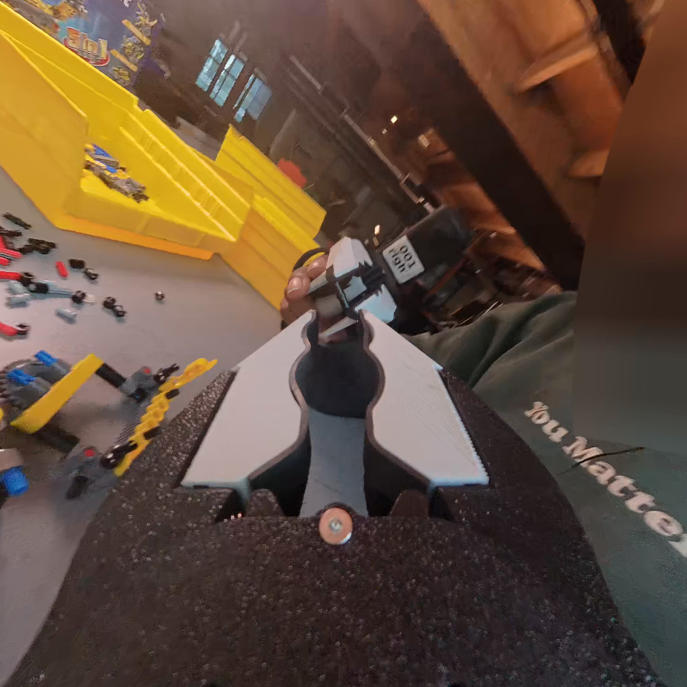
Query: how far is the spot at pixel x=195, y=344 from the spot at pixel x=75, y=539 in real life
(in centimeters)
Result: 17.5 cm
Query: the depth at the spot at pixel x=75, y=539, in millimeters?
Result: 124 mm
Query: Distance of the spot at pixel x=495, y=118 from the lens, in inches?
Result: 133.7 in
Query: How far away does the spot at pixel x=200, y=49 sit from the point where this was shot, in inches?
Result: 140.6 in
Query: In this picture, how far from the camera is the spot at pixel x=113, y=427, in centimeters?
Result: 16.9 cm
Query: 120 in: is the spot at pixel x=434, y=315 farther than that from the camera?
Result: yes
